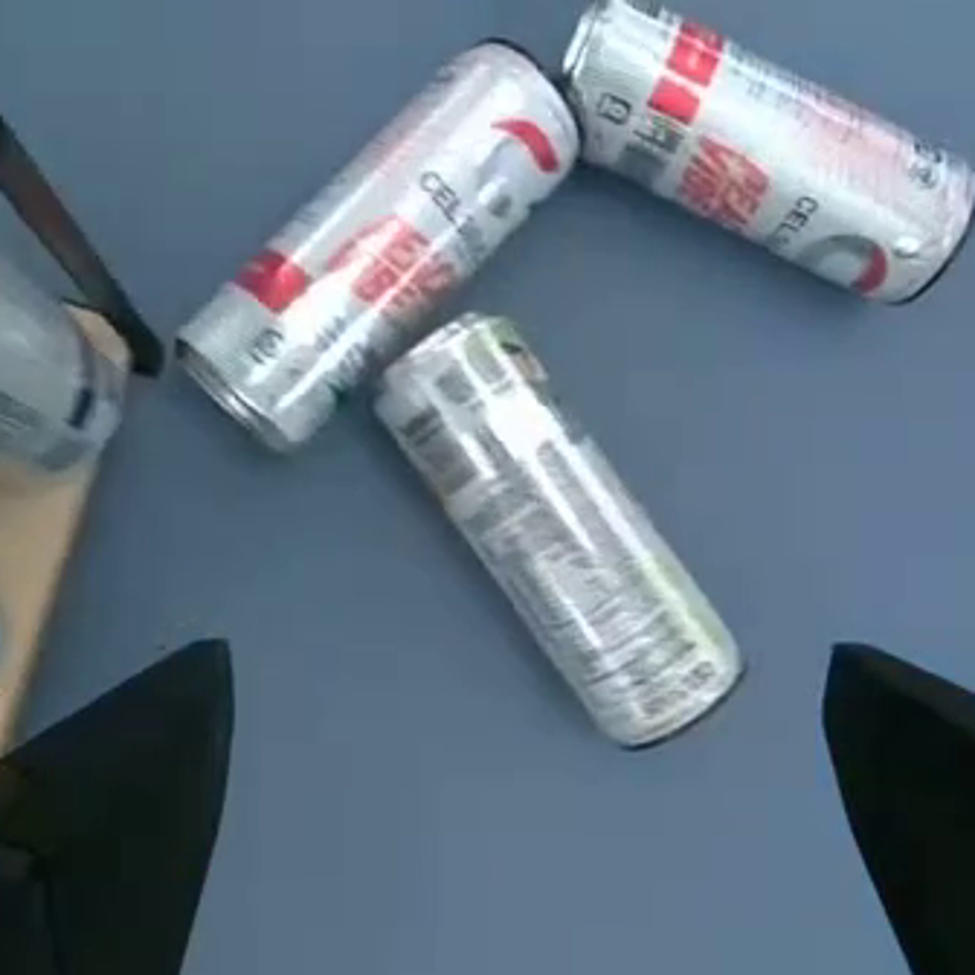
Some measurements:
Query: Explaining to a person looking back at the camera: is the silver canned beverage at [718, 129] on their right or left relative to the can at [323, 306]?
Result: left
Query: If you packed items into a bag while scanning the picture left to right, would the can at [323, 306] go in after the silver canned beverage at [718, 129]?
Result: no
